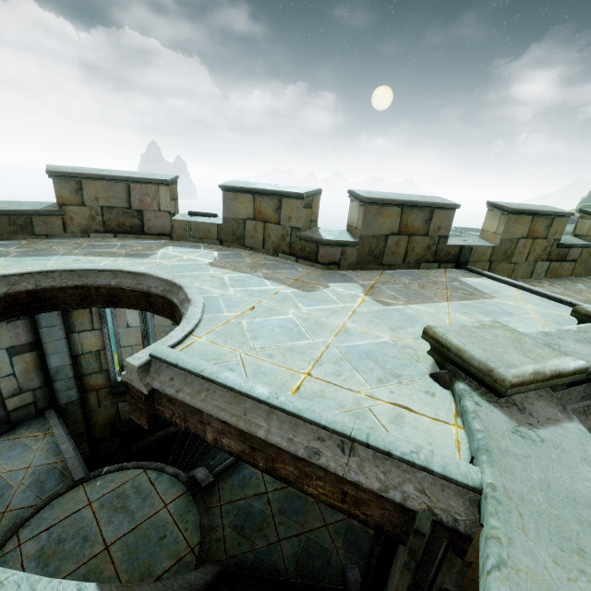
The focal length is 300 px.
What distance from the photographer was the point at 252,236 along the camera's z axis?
6.91 m

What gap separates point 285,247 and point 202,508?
18.0 feet

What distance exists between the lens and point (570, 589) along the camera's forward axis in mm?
1230

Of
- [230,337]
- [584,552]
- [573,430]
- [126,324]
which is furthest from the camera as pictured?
[126,324]

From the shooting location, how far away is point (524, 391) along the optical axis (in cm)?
232

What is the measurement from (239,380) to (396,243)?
497 cm

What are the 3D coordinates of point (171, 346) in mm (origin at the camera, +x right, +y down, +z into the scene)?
(-1199, 495, 2854)

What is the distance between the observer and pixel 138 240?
281 inches

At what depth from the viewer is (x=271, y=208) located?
254 inches

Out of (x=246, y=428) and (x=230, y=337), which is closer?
(x=246, y=428)

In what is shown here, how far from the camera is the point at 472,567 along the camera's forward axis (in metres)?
1.61

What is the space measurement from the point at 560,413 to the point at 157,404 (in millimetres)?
3341

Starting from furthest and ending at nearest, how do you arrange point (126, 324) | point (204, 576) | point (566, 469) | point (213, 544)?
point (126, 324)
point (213, 544)
point (204, 576)
point (566, 469)

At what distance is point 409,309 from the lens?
4363mm

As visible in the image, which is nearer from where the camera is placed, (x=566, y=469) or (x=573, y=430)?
(x=566, y=469)

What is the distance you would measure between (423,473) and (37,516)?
7.22 metres

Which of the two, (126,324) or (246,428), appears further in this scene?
(126,324)

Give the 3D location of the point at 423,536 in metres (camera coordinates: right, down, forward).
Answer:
(0.76, 1.42, 1.75)

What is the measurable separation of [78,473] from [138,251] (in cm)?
479

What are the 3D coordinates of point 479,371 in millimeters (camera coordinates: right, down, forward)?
(1522, 629, 2441)

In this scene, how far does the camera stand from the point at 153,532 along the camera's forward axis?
5.33 m

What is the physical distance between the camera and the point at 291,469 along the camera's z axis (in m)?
2.21

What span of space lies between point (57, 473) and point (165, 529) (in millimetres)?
2801
